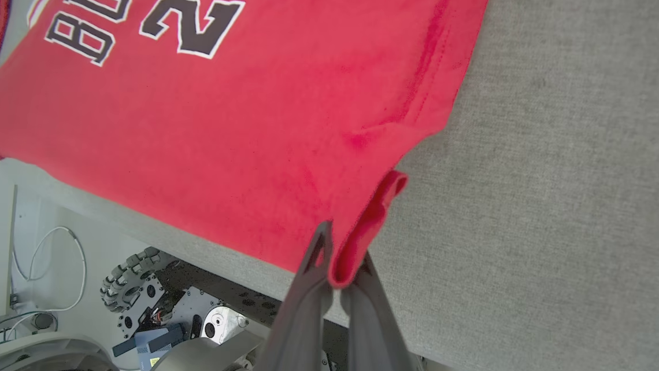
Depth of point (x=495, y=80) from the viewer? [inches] 5.9
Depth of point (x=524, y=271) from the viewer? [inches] 5.3
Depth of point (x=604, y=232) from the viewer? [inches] 4.8
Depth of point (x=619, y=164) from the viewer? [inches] 4.8
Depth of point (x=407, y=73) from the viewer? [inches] 6.0
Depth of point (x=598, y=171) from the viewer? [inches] 5.0
